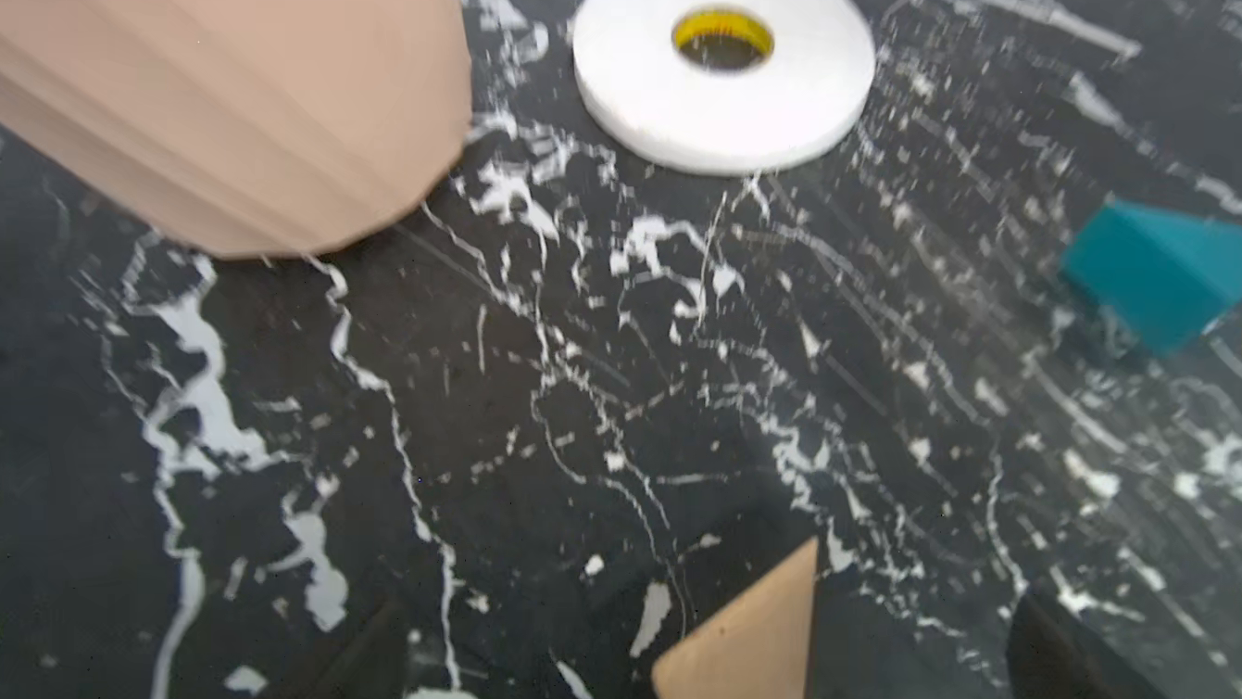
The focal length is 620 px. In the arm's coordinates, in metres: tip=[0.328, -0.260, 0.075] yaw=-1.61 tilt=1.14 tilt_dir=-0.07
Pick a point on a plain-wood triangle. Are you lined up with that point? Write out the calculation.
Plain-wood triangle: at (733, 670)
Spot straight below the gripper: (702, 657)
Offset right in the image ≈ 0.006 m
Offset up in the image ≈ -0.002 m
Image right, in the arm's axes = (cos(yaw), sin(yaw)) = (cos(-1.61), sin(-1.61)) = (-0.039, -0.999)
Image up, in the arm's axes = (-sin(yaw), cos(yaw)) = (0.999, -0.039)
Move = offset right × image right + offset up × image up = 0.006 × (-0.039, -0.999) + (-0.002) × (0.999, -0.039) = (-0.002, -0.006) m
New position = tip + move = (0.328, -0.260) + (-0.002, -0.006) = (0.326, -0.266) m
Length of the move = √((-0.002)² + (-0.006)²) = 0.006 m
Lined up (within 0.02 m)? 0.006 < 0.02, so yes
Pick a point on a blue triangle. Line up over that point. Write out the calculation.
Blue triangle: at (1226, 253)
Spot straight below the gripper: (702, 657)
Offset right in the image ≈ 0.144 m
Offset up in the image ≈ 0.092 m
Image right, in the arm's axes = (cos(yaw), sin(yaw)) = (cos(-1.61), sin(-1.61)) = (-0.039, -0.999)
Image up, in the arm's axes = (-sin(yaw), cos(yaw)) = (0.999, -0.039)
Move = offset right × image right + offset up × image up = 0.144 × (-0.039, -0.999) + 0.092 × (0.999, -0.039) = (0.086, -0.147) m
New position = tip + move = (0.328, -0.260) + (0.086, -0.147) = (0.414, -0.407) m
Length of the move = √(0.086² + (-0.147)²) = 0.170 m
Lined up before moving (within 0.02 m)? 0.170 ≥ 0.02, so no
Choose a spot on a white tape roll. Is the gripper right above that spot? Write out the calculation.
White tape roll: at (708, 121)
Spot straight below the gripper: (702, 657)
Offset right in the image ≈ 0.001 m
Offset up in the image ≈ 0.158 m
Image right, in the arm's axes = (cos(yaw), sin(yaw)) = (cos(-1.61), sin(-1.61)) = (-0.039, -0.999)
Image up, in the arm's axes = (-sin(yaw), cos(yaw)) = (0.999, -0.039)
Move = offset right × image right + offset up × image up = 0.001 × (-0.039, -0.999) + 0.158 × (0.999, -0.039) = (0.158, -0.007) m
New position = tip + move = (0.328, -0.260) + (0.158, -0.007) = (0.486, -0.267) m
Length of the move = √(0.158² + (-0.007)²) = 0.158 m
Lined up (within 0.02 m)? 0.158 ≥ 0.02, so no
